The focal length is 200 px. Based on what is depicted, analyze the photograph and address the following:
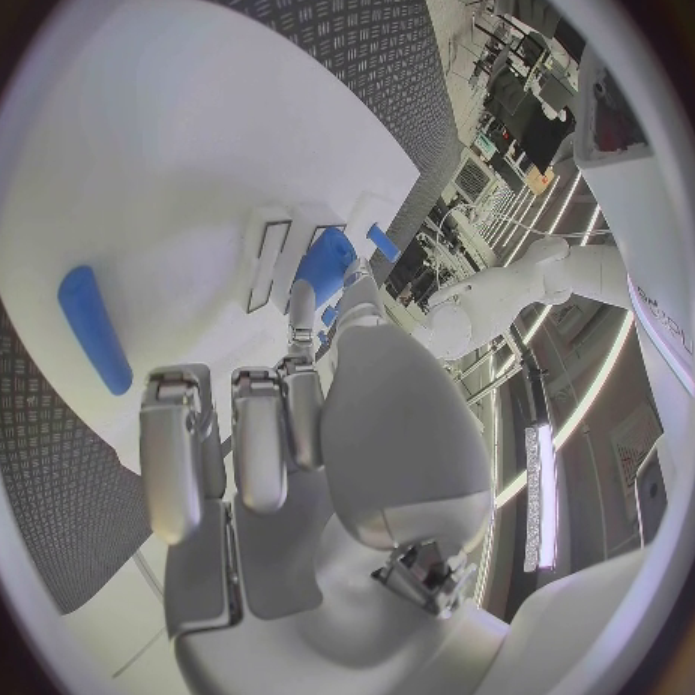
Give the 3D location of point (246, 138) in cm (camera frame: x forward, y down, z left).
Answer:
(5.9, -6.9, 4.0)

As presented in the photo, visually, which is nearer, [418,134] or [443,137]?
[418,134]

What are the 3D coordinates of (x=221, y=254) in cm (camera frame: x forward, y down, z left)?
(8.8, -3.9, 6.5)

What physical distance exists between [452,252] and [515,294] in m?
0.49

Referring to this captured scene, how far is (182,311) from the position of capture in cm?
8.5

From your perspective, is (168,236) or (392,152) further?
(392,152)

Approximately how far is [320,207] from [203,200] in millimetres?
88

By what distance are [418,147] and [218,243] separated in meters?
0.25

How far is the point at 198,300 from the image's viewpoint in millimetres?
93

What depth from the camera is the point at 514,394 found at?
2.14m

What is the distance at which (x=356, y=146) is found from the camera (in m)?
0.12

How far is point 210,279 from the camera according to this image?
0.09m

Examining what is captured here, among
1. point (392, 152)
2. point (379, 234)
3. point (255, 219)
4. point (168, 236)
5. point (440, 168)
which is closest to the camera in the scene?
point (168, 236)

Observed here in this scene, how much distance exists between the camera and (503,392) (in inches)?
88.59

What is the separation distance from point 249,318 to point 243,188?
9.3cm

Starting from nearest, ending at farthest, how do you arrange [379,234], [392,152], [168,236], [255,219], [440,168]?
[168,236]
[255,219]
[392,152]
[379,234]
[440,168]

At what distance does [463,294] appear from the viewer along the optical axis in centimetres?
35.8

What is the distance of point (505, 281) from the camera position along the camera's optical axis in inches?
13.22

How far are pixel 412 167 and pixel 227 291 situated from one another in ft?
0.85

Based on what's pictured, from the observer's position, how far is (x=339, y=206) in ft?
0.50

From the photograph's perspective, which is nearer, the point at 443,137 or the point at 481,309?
the point at 443,137

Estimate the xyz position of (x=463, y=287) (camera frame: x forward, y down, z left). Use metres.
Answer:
(0.356, -0.094, -0.229)

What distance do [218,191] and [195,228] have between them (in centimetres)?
1.6
